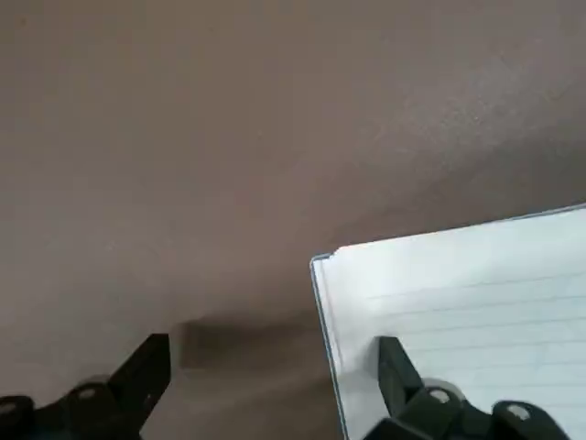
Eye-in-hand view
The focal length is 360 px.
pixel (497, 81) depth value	14.4 cm
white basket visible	nope
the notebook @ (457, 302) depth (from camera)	14.0 cm
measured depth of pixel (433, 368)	14.3 cm
